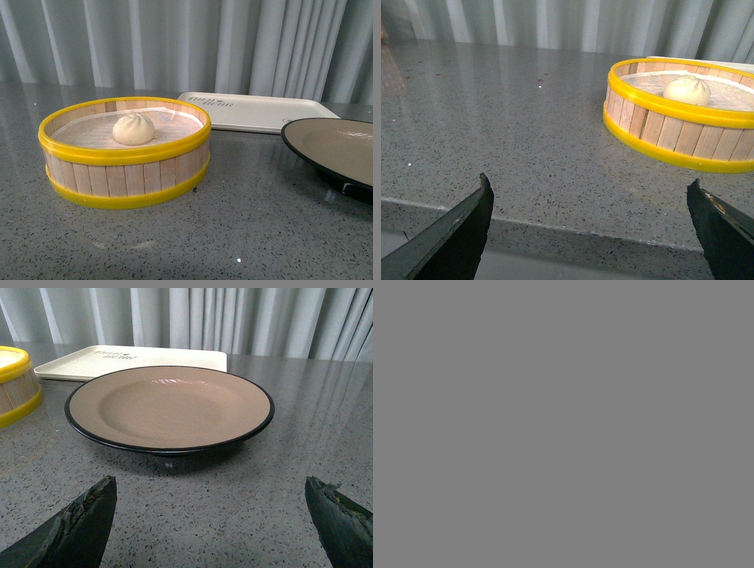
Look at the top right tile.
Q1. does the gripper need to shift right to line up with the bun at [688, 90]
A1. yes

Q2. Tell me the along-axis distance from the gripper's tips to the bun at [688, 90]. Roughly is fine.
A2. 21 cm ahead.

